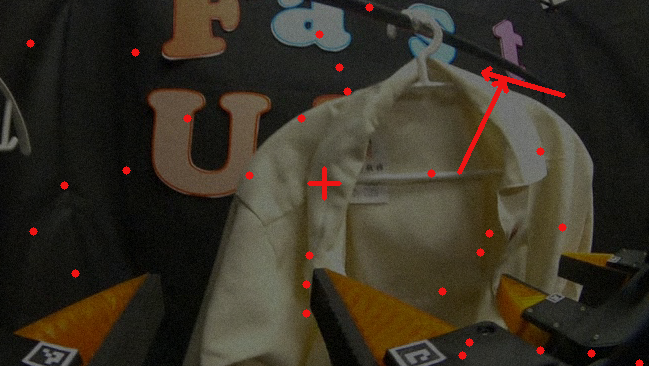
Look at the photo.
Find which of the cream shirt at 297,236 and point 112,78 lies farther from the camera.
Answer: point 112,78
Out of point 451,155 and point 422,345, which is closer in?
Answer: point 422,345
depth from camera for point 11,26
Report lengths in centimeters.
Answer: about 36.8 cm
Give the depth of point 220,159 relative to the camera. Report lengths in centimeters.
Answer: about 77.7 cm
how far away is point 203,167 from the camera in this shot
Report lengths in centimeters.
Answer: about 77.0 cm
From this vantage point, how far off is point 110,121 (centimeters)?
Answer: about 73.5 cm
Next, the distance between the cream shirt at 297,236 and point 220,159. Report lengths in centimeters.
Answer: about 52.5 cm
